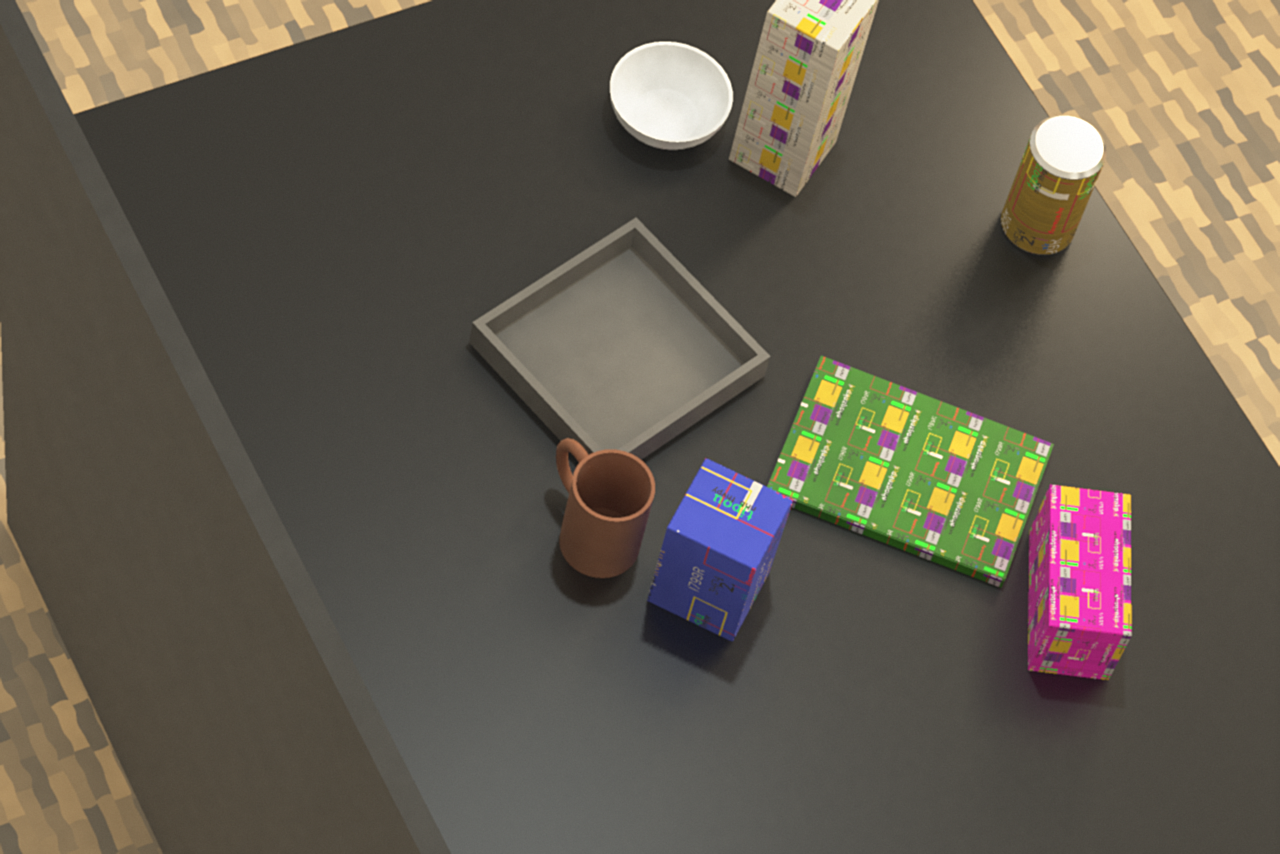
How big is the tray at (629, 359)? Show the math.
True size ≈ 17.9 cm
Edge pixels: (549, 273), (690, 425)
Apparent size = sqrt((690 - 549)^2 + (425 - 273)^2) = 207 px
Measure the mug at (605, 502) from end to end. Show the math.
True size ≈ 10.6 cm
Edge pixels: (605, 450), (605, 577)
Apparent size = 577 - 450 = 127 px
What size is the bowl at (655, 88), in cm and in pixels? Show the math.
True size ≈ 10.5 cm
Edge pixels: (615, 68), (723, 122)
Apparent size = sqrt((723 - 615)^2 + (122 - 68)^2) = 121 px
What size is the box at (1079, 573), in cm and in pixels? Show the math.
True size ≈ 15.0 cm
Edge pixels: (1078, 675), (1081, 489)
Apparent size = sqrt((1081 - 1078)^2 + (675 - 489)^2) = 186 px
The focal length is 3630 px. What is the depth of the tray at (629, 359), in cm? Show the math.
Distance from the camera = focal length * true size / apparent size = 3630 * 17.9 / 207 = 313.9 cm
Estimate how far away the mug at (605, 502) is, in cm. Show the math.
Distance from the camera = focal length * true size / apparent size = 3630 * 10.6 / 127 = 303.0 cm
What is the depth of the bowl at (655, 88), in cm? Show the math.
Distance from the camera = focal length * true size / apparent size = 3630 * 10.5 / 121 = 315.0 cm
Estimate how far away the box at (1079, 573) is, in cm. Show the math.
Distance from the camera = focal length * true size / apparent size = 3630 * 15.0 / 186 = 292.7 cm
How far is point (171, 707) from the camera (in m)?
3.210
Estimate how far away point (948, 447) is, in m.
3.016
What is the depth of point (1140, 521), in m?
3.018
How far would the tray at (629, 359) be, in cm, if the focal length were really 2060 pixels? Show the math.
Distance from the camera = focal length * true size / apparent size = 2060 * 17.9 / 207 = 178.1 cm
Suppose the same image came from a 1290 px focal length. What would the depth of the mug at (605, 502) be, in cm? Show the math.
Distance from the camera = focal length * true size / apparent size = 1290 * 10.6 / 127 = 107.7 cm
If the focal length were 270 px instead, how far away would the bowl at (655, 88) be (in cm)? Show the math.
Distance from the camera = focal length * true size / apparent size = 270 * 10.5 / 121 = 23.4 cm
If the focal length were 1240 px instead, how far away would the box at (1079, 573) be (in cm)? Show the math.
Distance from the camera = focal length * true size / apparent size = 1240 * 15.0 / 186 = 100.0 cm
